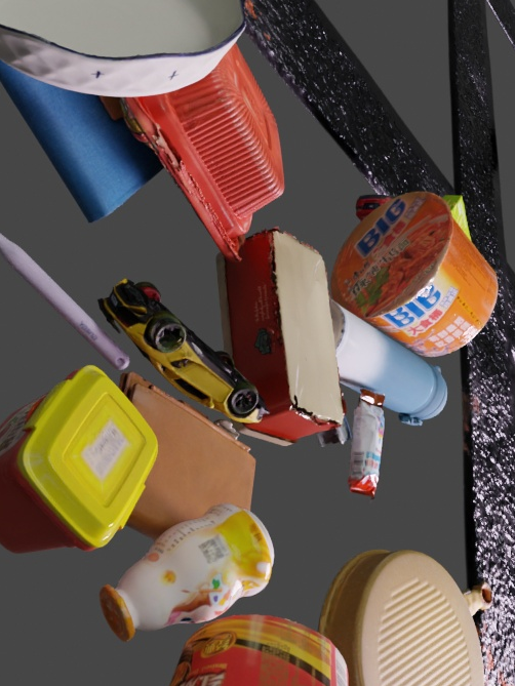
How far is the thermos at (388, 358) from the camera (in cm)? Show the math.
Opposite edges: (333, 330), (447, 400)
Real size across the view ≈ 13.2 cm
Apparent size = √((447 − 333)² + (400 − 330)²) = 134 px
Focal length ≈ 940 px
Distance = focal length × real size ÷ apparent size = 940 × 13.2 ÷ 134 = 92.6 cm
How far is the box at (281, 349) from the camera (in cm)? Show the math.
Opposite edges: (266, 229), (294, 443)
Real size across the view ≈ 18.2 cm
Apparent size = √((294 − 266)² + (443 − 229)²) = 216 px
Distance = focal length × real size ÷ apparent size = 940 × 18.2 ÷ 216 = 79.2 cm
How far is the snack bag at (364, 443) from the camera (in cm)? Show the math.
Opposite edges: (370, 392), (362, 495)
Real size across the view ≈ 9.7 cm
Apparent size = √((370 − 362)² + (495 − 392)²) = 103 px
Distance = focal length × real size ÷ apparent size = 940 × 9.7 ÷ 103 = 88.5 cm
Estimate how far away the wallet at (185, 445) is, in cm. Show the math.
Opposite edges: (154, 384), (154, 539)
Real size across the view ≈ 10.8 cm
Apparent size = 539 − 384 = 155 px
Distance = focal length × real size ÷ apparent size = 940 × 10.8 ÷ 155 = 65.5 cm
